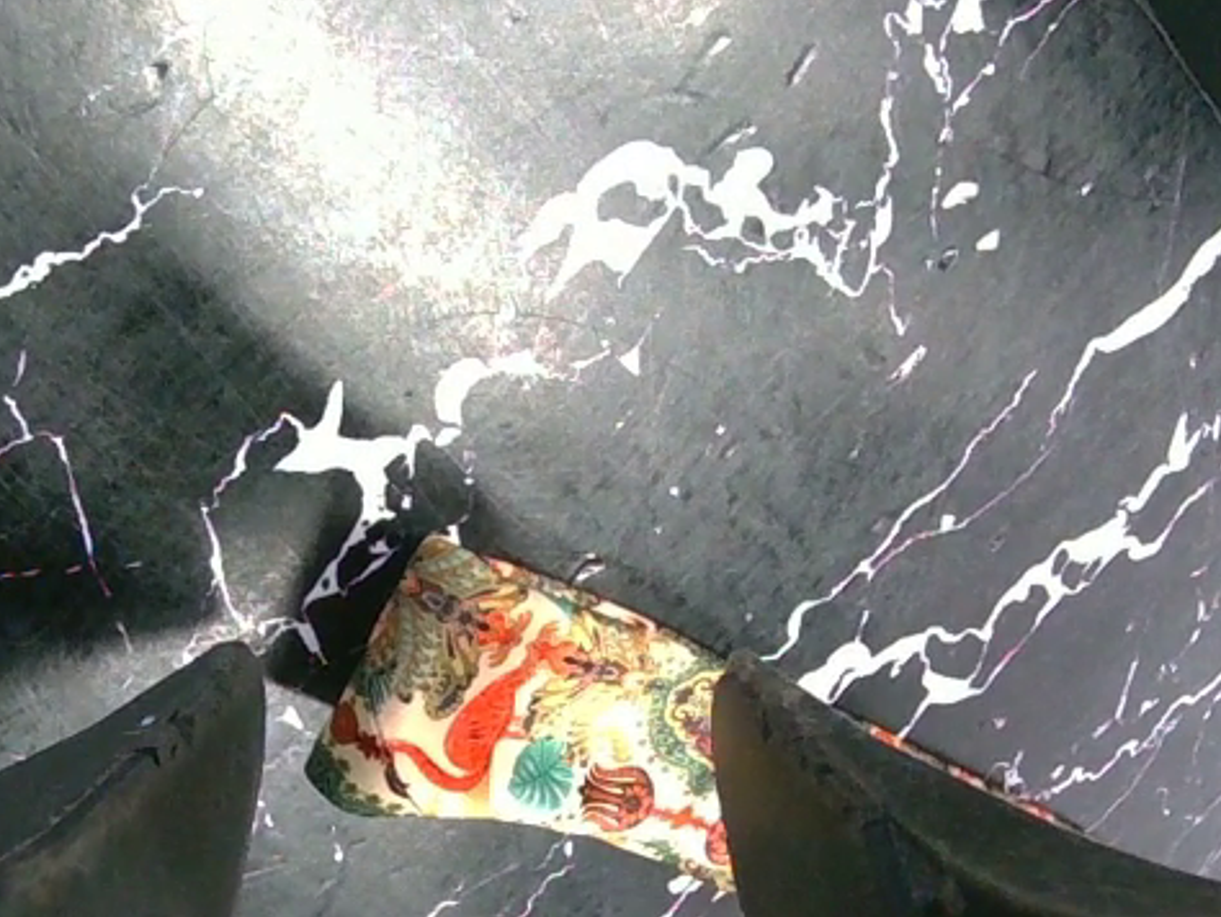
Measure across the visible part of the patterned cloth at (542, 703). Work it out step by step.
Physical size ≈ 3.6 cm
Edge pixels: (519, 823), (566, 586)
Apparent size = √((566 − 519)² + (823 − 586)²) = 242 px
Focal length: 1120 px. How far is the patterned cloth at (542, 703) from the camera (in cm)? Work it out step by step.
Depth = focal length × physical size / apparent size = 1120 × 3.6 / 242 = 16.7 cm
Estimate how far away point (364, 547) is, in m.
0.164
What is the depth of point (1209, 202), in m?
0.209
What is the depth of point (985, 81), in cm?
17.6
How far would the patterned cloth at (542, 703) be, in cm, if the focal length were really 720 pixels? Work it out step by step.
Depth = focal length × physical size / apparent size = 720 × 3.6 / 242 = 10.7 cm
